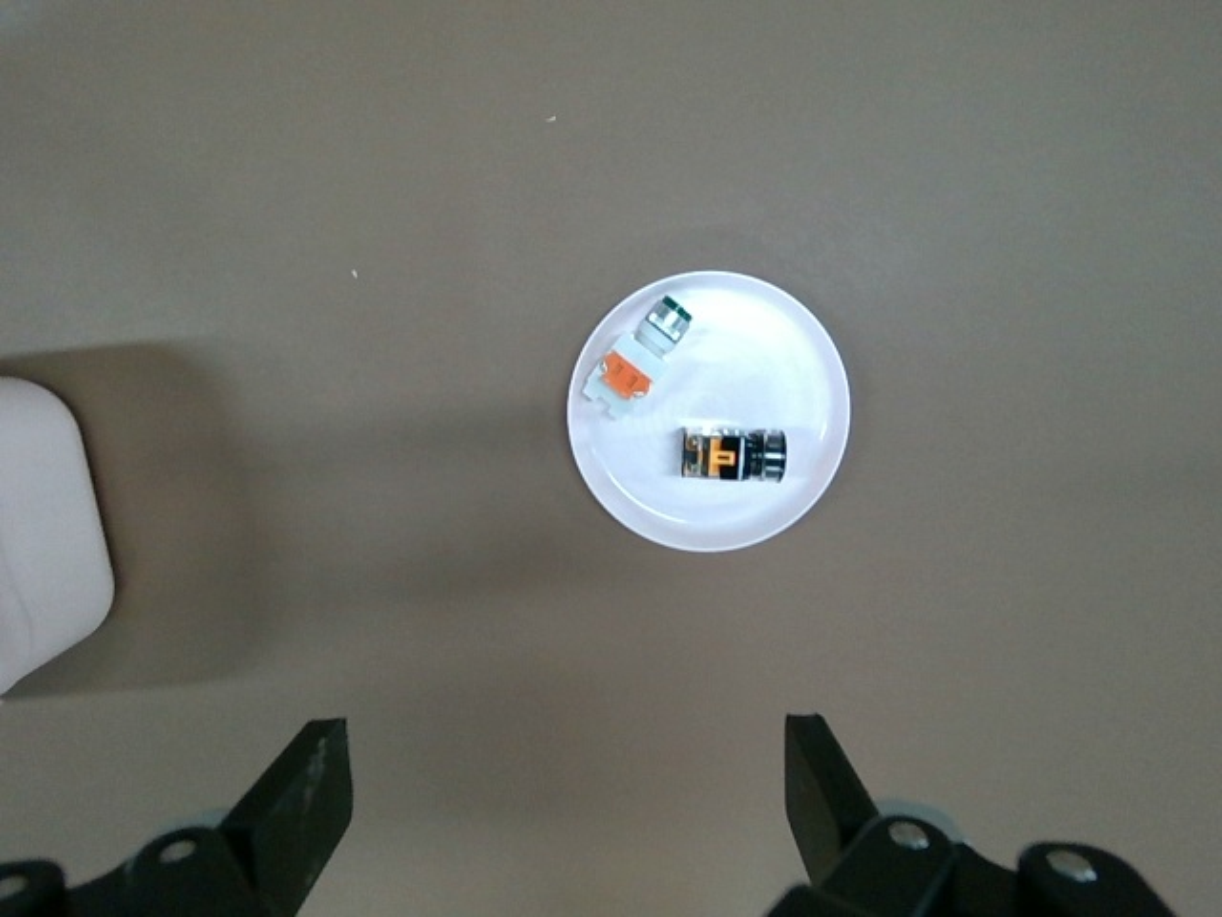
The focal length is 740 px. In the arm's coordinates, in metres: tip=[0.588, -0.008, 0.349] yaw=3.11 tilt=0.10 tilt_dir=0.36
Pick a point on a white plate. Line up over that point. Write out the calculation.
White plate: at (757, 363)
Where the gripper would land: (639, 471)
Error right in the picture ≈ 0.078 m
Error up in the picture ≈ 0.072 m
Picture right, in the arm's axes = (cos(yaw), sin(yaw)) = (cos(3.11), sin(3.11)) = (-1.000, 0.032)
Picture up, in the arm's axes = (-sin(yaw), cos(yaw)) = (-0.032, -1.000)
Move = error right * picture right + error up * picture up = 0.078 * (-1.000, 0.032) + 0.072 * (-0.032, -1.000) = (-0.080, -0.070) m
Goal = tip + move = (0.588, -0.008) + (-0.080, -0.070) = (0.508, -0.078) m
Distance to move = sqrt((-0.080)^2 + (-0.070)^2) = 0.106 m
Already lined up (within 0.02 m)? 0.106 >= 0.02, so no
